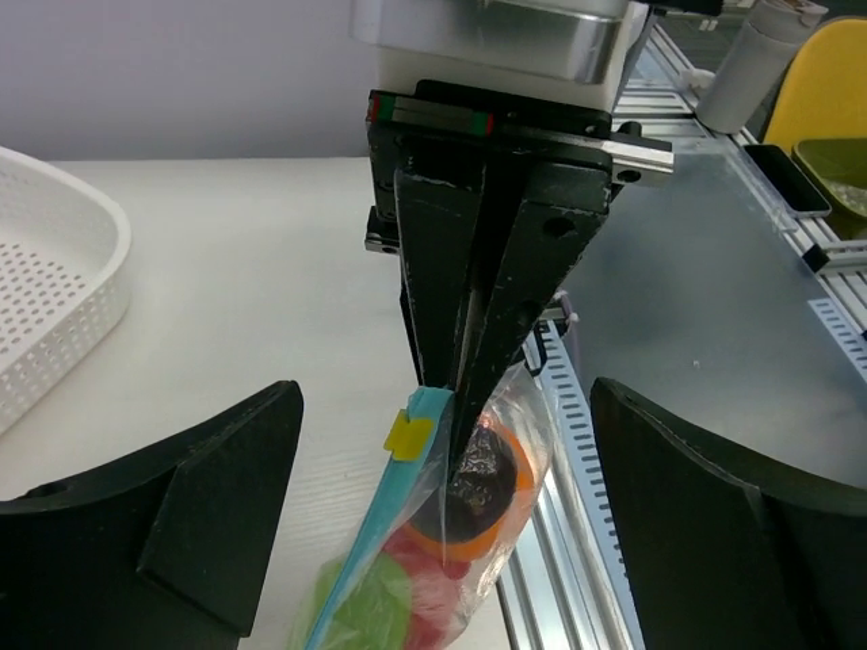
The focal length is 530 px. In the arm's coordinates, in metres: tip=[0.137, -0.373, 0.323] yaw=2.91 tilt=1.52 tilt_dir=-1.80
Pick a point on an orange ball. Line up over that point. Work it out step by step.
Orange ball: pixel (461, 546)
Spot straight below the gripper: (434, 436)
Gap right in the image ≈ 0.017 m
Gap up in the image ≈ -0.019 m
Image right, in the arm's axes = (cos(yaw), sin(yaw)) = (cos(2.91), sin(2.91)) = (-0.973, 0.230)
Image up, in the arm's axes = (-sin(yaw), cos(yaw)) = (-0.230, -0.973)
Move = gap right * image right + gap up * image up = 0.017 * (-0.973, 0.230) + (-0.019) * (-0.230, -0.973) = (-0.012, 0.022) m
New position = tip + move = (0.137, -0.373) + (-0.012, 0.022) = (0.125, -0.351) m
Length of the move = sqrt((-0.012)^2 + 0.022^2) = 0.025 m
Already lined up (within 0.02 m)? 0.025 >= 0.02, so no
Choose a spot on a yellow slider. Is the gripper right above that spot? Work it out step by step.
Yellow slider: pixel (408, 434)
Spot straight below the gripper: (434, 436)
Gap right in the image ≈ -0.008 m
Gap up in the image ≈ -0.001 m
Image right, in the arm's axes = (cos(yaw), sin(yaw)) = (cos(2.91), sin(2.91)) = (-0.973, 0.230)
Image up, in the arm's axes = (-sin(yaw), cos(yaw)) = (-0.230, -0.973)
Move = gap right * image right + gap up * image up = -0.008 * (-0.973, 0.230) + (-0.001) * (-0.230, -0.973) = (0.008, -0.001) m
New position = tip + move = (0.137, -0.373) + (0.008, -0.001) = (0.145, -0.374) m
Length of the move = sqrt(0.008^2 + (-0.001)^2) = 0.008 m
Lined up (within 0.02 m)? 0.008 < 0.02, so yes
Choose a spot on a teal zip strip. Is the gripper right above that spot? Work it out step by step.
Teal zip strip: pixel (386, 522)
Spot straight below the gripper: (434, 436)
Gap right in the image ≈ -0.013 m
Gap up in the image ≈ -0.024 m
Image right, in the arm's axes = (cos(yaw), sin(yaw)) = (cos(2.91), sin(2.91)) = (-0.973, 0.230)
Image up, in the arm's axes = (-sin(yaw), cos(yaw)) = (-0.230, -0.973)
Move = gap right * image right + gap up * image up = -0.013 * (-0.973, 0.230) + (-0.024) * (-0.230, -0.973) = (0.018, 0.020) m
New position = tip + move = (0.137, -0.373) + (0.018, 0.020) = (0.155, -0.353) m
Length of the move = sqrt(0.018^2 + 0.020^2) = 0.027 m
Lined up (within 0.02 m)? 0.027 >= 0.02, so no
